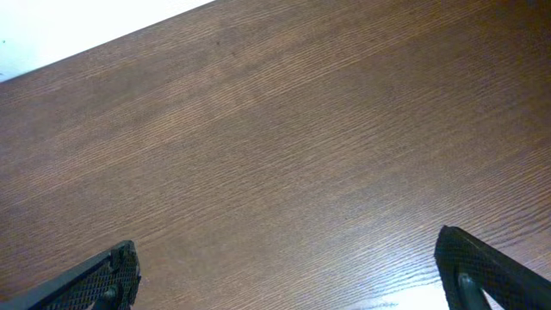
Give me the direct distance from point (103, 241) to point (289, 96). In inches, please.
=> 10.6
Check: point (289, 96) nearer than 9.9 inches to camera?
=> No.
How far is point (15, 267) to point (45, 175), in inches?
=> 4.0
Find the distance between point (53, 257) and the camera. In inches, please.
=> 12.1
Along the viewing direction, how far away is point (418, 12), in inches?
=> 14.2
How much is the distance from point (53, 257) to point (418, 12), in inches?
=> 20.8
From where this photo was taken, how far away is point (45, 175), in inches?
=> 12.6
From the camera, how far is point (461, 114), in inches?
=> 13.4
